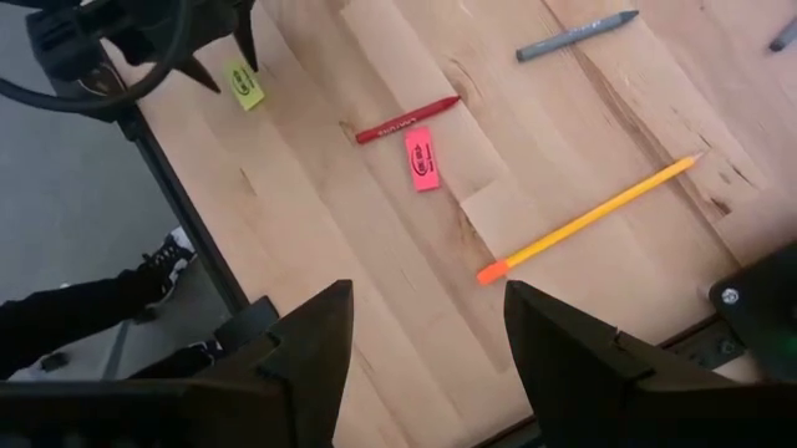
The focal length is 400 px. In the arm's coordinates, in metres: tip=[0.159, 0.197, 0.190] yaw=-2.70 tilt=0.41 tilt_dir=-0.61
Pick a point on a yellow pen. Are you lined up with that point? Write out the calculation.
Yellow pen: pixel (496, 271)
Spot straight below the gripper: (465, 250)
Gap right in the image ≈ 0.023 m
Gap up in the image ≈ -0.015 m
Image right, in the arm's axes = (cos(yaw), sin(yaw)) = (cos(-2.70), sin(-2.70)) = (-0.904, -0.427)
Image up, in the arm's axes = (-sin(yaw), cos(yaw)) = (0.427, -0.904)
Move = gap right × image right + gap up × image up = 0.023 × (-0.904, -0.427) + (-0.015) × (0.427, -0.904) = (-0.027, 0.004) m
Target = tip + move = (0.159, 0.197) + (-0.027, 0.004) = (0.132, 0.201) m
Length of the move = √((-0.027)² + 0.004²) = 0.027 m
Lined up (within 0.02 m)? 0.027 ≥ 0.02, so no
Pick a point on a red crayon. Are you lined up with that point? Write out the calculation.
Red crayon: pixel (443, 105)
Spot straight below the gripper: (465, 250)
Gap right in the image ≈ -0.017 m
Gap up in the image ≈ 0.113 m
Image right, in the arm's axes = (cos(yaw), sin(yaw)) = (cos(-2.70), sin(-2.70)) = (-0.904, -0.427)
Image up, in the arm's axes = (-sin(yaw), cos(yaw)) = (0.427, -0.904)
Move = gap right × image right + gap up × image up = -0.017 × (-0.904, -0.427) + 0.113 × (0.427, -0.904) = (0.064, -0.095) m
Target = tip + move = (0.159, 0.197) + (0.064, -0.095) = (0.223, 0.102) m
Length of the move = √(0.064² + (-0.095)²) = 0.115 m
Lined up (within 0.02 m)? 0.115 ≥ 0.02, so no
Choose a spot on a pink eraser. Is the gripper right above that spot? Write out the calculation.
Pink eraser: pixel (419, 136)
Spot straight below the gripper: (465, 250)
Gap right in the image ≈ -0.036 m
Gap up in the image ≈ 0.089 m
Image right, in the arm's axes = (cos(yaw), sin(yaw)) = (cos(-2.70), sin(-2.70)) = (-0.904, -0.427)
Image up, in the arm's axes = (-sin(yaw), cos(yaw)) = (0.427, -0.904)
Move = gap right × image right + gap up × image up = -0.036 × (-0.904, -0.427) + 0.089 × (0.427, -0.904) = (0.071, -0.065) m
Target = tip + move = (0.159, 0.197) + (0.071, -0.065) = (0.230, 0.132) m
Length of the move = √(0.071² + (-0.065)²) = 0.096 m
Lined up (within 0.02 m)? 0.096 ≥ 0.02, so no
